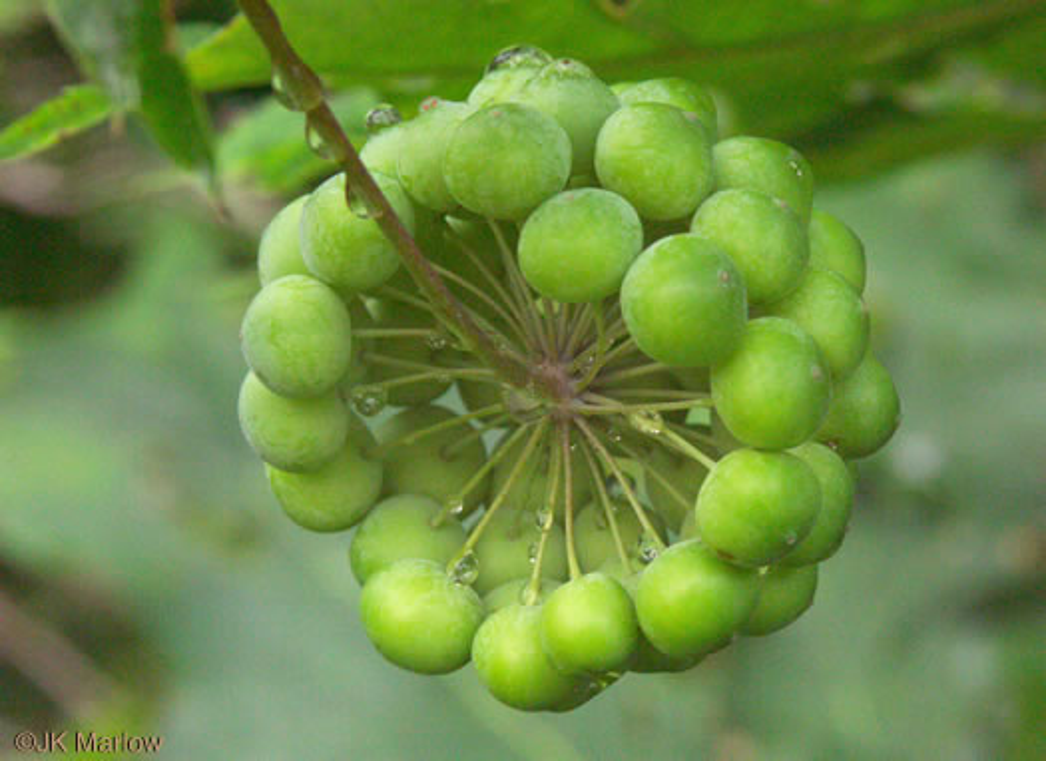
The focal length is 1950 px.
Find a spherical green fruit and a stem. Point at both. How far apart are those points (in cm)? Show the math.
Spherical green fruit: pixel (684, 301), depth: about 11.9 cm
Stem: pixel (568, 503), depth: about 12.9 cm
Difference across the image: about 1.5 cm
Depth difference = 12.9 - 11.9 = 1.0 cm
Straight-line distance = sqrt(difference across the image^2 + depth difference^2) = sqrt(1.5^2 + 1.0^2) = 1.8 cm
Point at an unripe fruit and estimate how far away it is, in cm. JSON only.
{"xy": [421, 616], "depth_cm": 13.0}
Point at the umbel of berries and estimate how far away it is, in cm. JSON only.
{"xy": [598, 395], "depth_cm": 13.4}
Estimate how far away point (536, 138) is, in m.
0.125
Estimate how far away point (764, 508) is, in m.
0.121
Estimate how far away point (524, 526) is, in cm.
13.8
